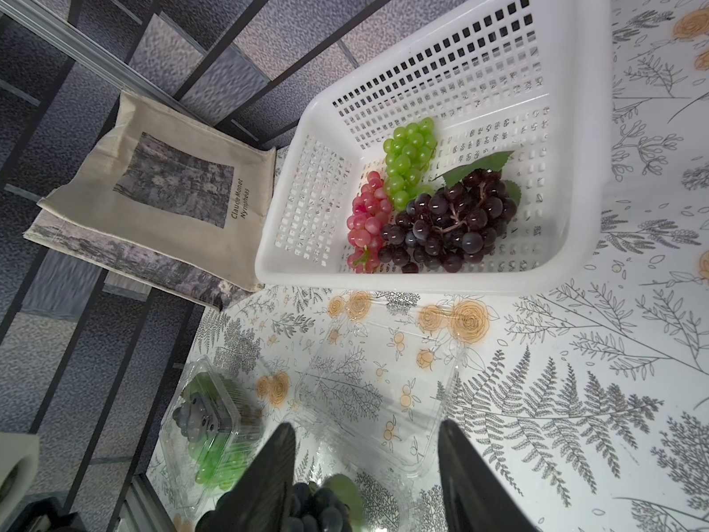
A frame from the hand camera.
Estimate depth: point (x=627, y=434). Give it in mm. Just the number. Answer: 192
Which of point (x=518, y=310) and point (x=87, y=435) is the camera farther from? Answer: point (x=87, y=435)
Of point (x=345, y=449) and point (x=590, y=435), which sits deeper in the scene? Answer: point (x=345, y=449)
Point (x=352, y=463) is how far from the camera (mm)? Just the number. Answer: 316
